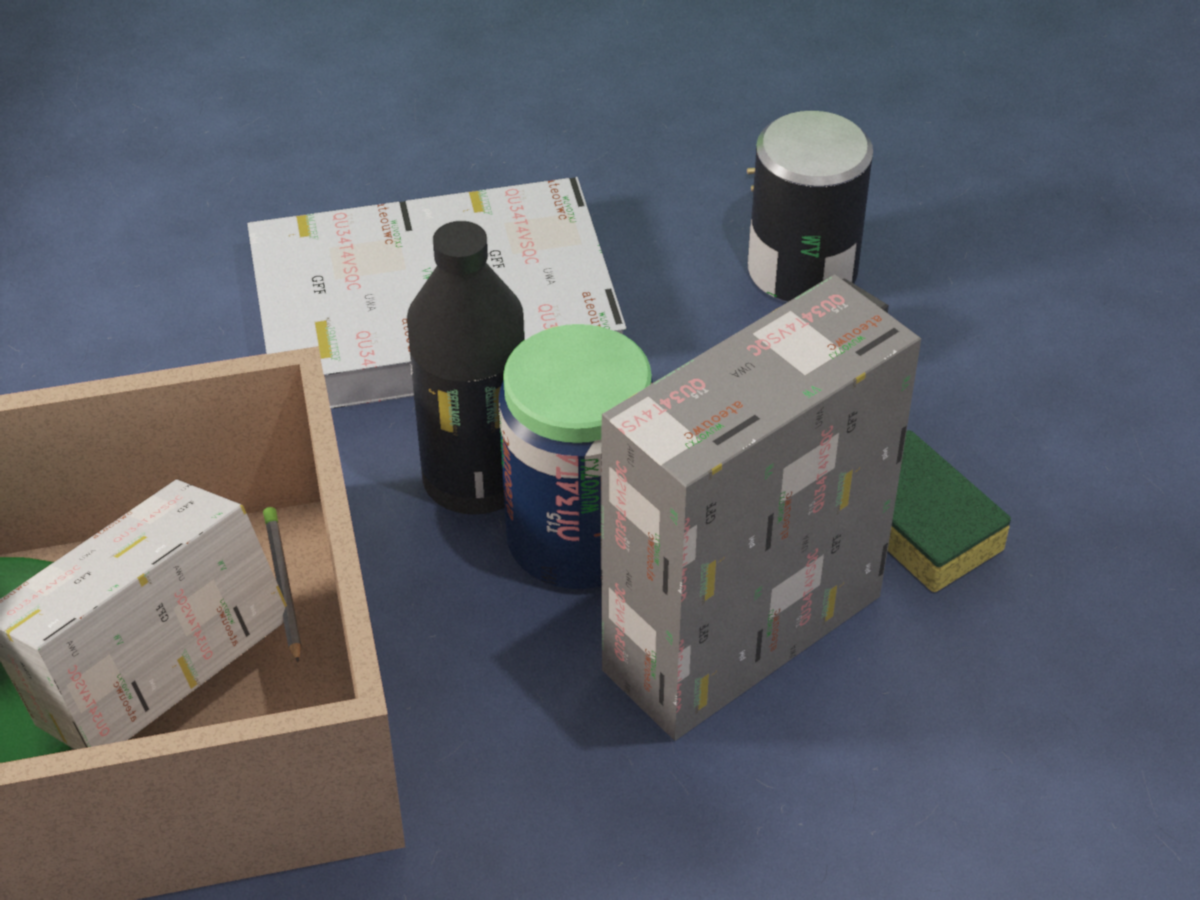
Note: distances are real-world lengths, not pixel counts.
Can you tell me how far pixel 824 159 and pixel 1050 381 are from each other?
20.4 cm

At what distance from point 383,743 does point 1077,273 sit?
62.6 centimetres

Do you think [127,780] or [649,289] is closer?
[127,780]

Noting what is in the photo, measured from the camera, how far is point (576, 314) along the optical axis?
50.78 inches

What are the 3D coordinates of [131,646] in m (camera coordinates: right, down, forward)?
(-0.241, 0.101, 1.040)

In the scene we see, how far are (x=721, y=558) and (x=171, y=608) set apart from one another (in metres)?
0.288

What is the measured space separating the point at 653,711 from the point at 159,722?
272mm

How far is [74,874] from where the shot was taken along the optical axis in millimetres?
1011

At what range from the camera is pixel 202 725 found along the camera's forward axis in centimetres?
110.9

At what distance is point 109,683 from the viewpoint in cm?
103.5

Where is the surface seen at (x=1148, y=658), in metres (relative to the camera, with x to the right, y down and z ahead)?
(0.311, 0.118, 1.143)

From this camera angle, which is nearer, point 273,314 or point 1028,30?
point 273,314

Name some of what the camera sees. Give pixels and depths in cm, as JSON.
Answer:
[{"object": "sponge", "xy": [941, 519], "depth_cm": 117.5}, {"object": "bottle", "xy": [462, 369], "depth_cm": 112.6}]

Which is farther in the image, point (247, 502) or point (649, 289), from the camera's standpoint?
point (649, 289)

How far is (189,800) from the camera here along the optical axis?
38.85 inches

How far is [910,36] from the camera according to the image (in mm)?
1545

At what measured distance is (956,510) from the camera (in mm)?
1179

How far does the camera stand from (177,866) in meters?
1.026
